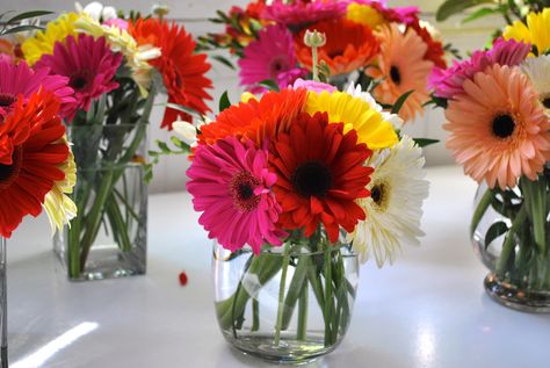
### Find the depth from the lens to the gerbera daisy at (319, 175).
About 91.3 centimeters.

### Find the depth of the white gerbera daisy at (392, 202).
About 97.3 centimeters.

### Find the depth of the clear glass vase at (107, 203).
About 123.6 centimeters.

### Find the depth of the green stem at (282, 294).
About 100.4 centimeters.

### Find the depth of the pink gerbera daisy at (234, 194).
About 92.5 centimeters.

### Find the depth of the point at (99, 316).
About 113.5 centimeters.

